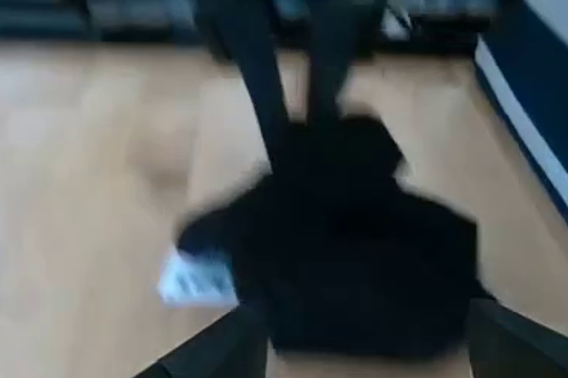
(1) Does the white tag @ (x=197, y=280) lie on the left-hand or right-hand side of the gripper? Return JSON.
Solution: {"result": "left"}
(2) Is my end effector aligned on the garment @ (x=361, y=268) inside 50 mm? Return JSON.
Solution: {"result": true}
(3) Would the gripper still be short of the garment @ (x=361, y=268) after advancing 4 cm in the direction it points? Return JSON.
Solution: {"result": true}
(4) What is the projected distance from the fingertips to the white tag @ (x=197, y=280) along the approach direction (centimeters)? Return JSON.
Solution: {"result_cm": 14.8}
